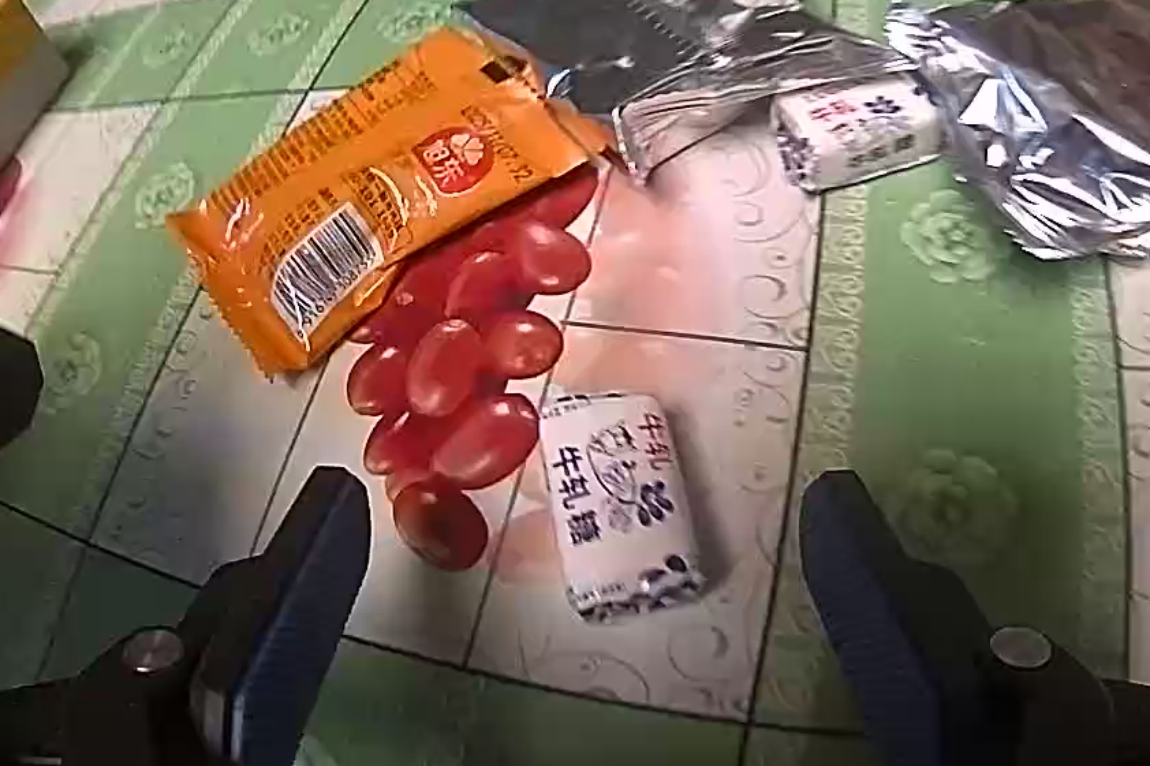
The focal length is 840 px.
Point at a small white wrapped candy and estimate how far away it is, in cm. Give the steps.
Location: (628, 507)
Endpoints: (552, 512), (688, 486)
Apparent size = sqrt((688 - 552)**2 + (512 - 486)**2) = 138 px
Real size ~ 2.1 cm
Distance = focal length * real size / apparent size = 840 * 2.1 / 138 = 12.8 cm
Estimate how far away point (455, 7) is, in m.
0.211
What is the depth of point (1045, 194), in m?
0.136
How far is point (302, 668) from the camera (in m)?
0.084
